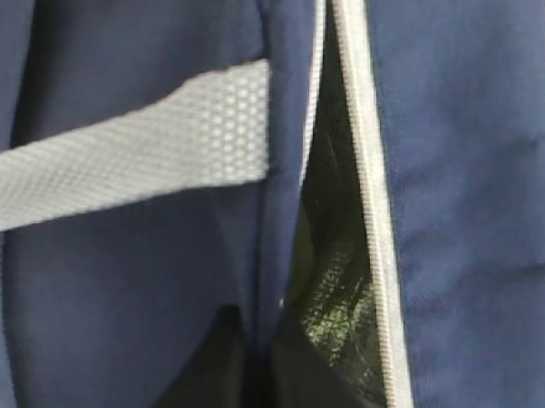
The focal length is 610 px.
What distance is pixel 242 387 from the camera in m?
0.09

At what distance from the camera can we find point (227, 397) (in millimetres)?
83

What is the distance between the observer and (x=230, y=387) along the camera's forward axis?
86 millimetres

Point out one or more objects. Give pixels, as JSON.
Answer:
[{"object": "bag", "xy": [98, 277]}]

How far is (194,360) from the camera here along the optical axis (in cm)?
9.3

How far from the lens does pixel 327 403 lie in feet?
0.27

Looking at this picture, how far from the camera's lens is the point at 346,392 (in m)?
0.09

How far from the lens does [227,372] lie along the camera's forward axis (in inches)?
3.54

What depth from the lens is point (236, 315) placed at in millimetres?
112
